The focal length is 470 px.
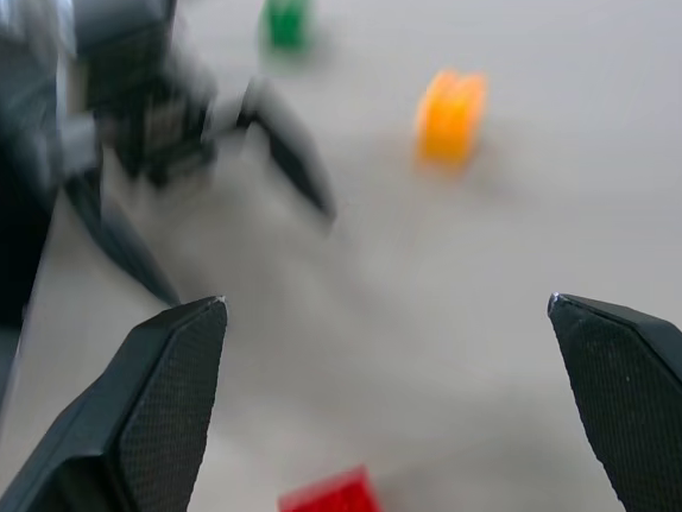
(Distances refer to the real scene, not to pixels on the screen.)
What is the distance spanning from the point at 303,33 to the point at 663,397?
13.20 inches

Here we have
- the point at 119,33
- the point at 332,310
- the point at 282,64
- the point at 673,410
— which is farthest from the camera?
the point at 282,64

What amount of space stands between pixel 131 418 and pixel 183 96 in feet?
0.59

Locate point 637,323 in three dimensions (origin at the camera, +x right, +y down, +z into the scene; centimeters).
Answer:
(4.8, 1.1, 7.5)

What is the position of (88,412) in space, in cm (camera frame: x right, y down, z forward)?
(-3.3, 2.0, 6.1)

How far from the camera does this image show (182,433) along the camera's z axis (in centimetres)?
7.4

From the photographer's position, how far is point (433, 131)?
0.884 ft

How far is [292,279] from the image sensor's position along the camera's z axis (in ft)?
0.75

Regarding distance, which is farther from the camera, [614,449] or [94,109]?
[94,109]

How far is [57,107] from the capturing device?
0.597 ft

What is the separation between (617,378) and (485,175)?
0.21m

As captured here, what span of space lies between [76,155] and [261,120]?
0.08 m

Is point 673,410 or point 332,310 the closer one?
point 673,410

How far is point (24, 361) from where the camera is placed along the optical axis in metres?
0.21

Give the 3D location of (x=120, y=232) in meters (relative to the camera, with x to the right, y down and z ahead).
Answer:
(-0.092, -0.010, 0.198)

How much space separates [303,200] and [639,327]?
176 millimetres

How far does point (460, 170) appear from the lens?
27.6 cm

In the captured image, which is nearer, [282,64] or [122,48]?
[122,48]

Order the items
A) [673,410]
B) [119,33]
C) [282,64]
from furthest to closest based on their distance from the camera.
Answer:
[282,64] → [119,33] → [673,410]

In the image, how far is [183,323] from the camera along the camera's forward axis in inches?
3.13

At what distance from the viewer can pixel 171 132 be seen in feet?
0.72

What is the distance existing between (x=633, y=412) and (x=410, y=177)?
0.21 metres

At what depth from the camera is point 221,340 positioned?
98 mm
